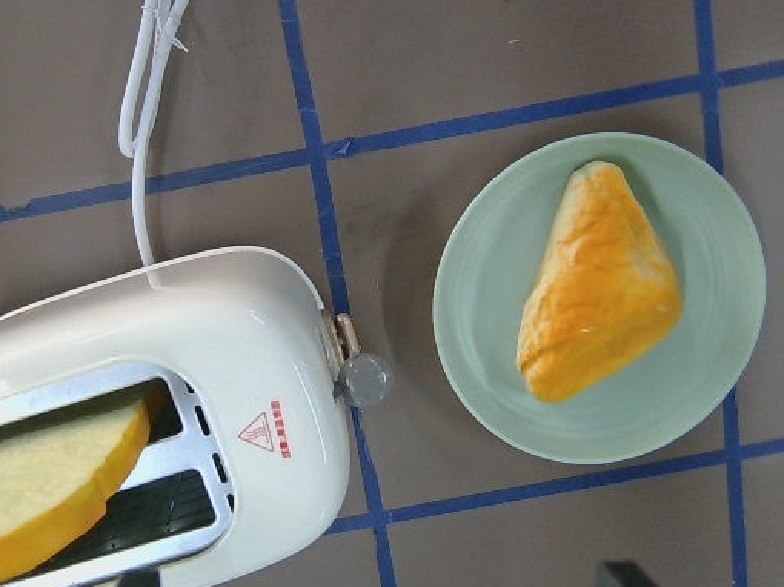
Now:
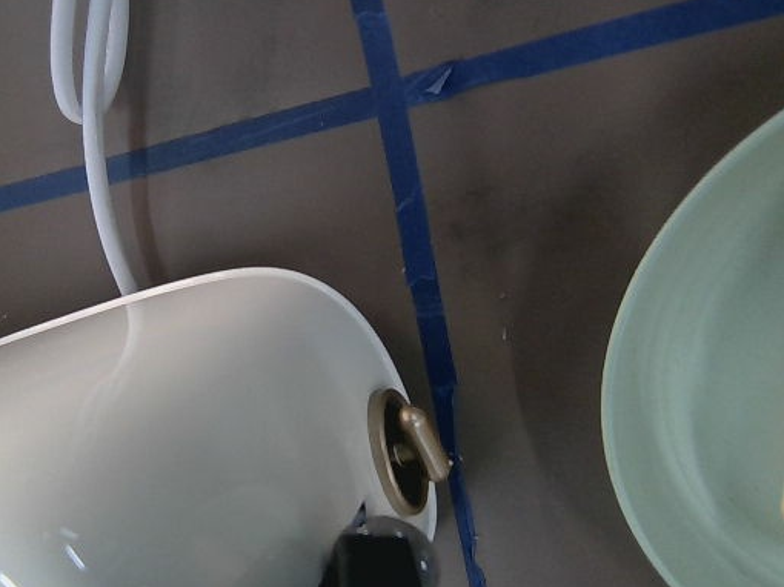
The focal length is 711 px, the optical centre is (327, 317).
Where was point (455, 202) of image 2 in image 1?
[351, 212]
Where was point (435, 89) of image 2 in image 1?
[342, 151]
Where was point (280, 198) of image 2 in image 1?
[249, 208]
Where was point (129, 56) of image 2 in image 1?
[157, 119]
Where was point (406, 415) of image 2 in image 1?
[340, 318]
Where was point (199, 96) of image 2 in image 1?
[201, 146]
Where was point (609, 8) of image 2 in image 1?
[427, 118]
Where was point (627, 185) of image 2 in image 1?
[437, 205]
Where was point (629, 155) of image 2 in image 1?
[438, 190]
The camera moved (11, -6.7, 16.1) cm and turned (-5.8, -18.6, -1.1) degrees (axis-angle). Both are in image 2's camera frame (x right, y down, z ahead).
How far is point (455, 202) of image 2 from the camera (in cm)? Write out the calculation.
Same point in image 1: (351, 212)
Lens distortion: small
With the camera's turn undone = (351, 212) rotated by (5.8, 18.6, 1.1) degrees = (600, 129)
Disparity in x = 600 - 455 = 145 px
Pixels from centre = 600 - 327 = 273 px
Depth = (focal length * move right - pixels from centre * move ahead) / disparity = (711 * 11 - 273 * 16.1) / 145 = (7821 - 4395.3) / 145 = 3425.7 / 145 = 23.6 cm
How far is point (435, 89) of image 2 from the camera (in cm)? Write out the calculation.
Same point in image 1: (342, 151)
Lens distortion: small
With the camera's turn undone = (342, 151) rotated by (5.8, 18.6, 1.1) degrees = (592, 62)
Disparity in x = 592 - 435 = 157 px
Pixels from centre = 592 - 327 = 265 px
Depth = (focal length * move right - pixels from centre * move ahead) / disparity = (711 * 11 - 265 * 16.1) / 157 = (7821 - 4266.5) / 157 = 3554.5 / 157 = 22.6 cm
